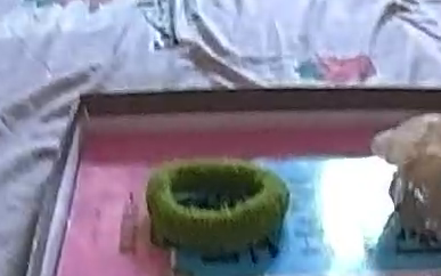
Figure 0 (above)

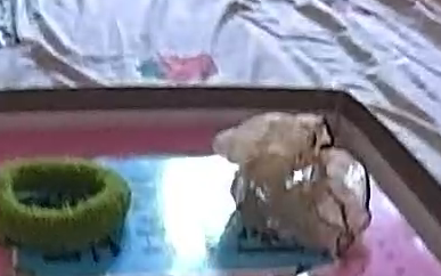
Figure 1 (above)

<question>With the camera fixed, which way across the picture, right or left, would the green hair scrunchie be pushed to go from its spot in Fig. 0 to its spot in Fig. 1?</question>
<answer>left</answer>
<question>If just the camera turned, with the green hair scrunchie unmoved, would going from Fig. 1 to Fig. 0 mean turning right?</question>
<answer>no</answer>
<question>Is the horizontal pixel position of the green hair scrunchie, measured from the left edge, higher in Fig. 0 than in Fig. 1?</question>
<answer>yes</answer>
